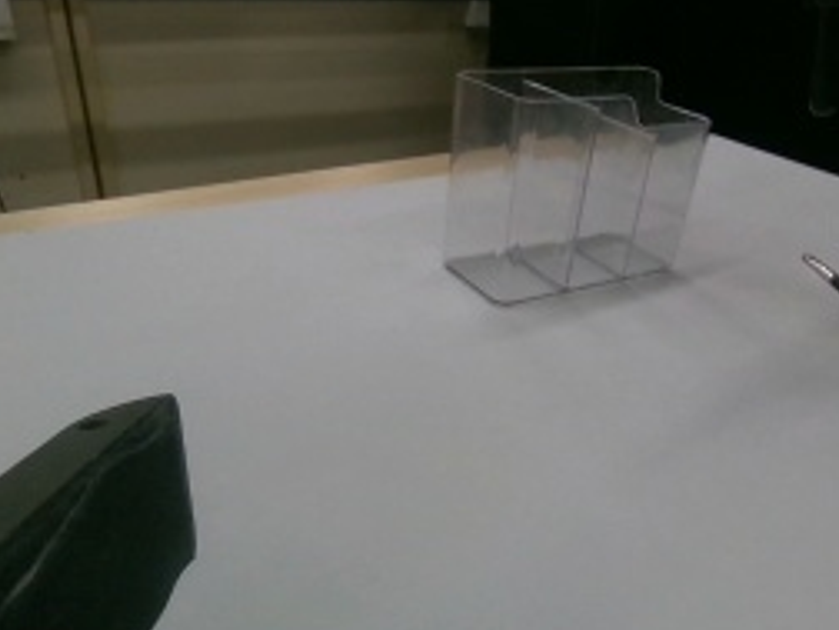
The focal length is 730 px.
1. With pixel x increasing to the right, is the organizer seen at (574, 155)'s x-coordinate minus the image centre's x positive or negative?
positive
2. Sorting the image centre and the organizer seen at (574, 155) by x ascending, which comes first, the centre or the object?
the centre
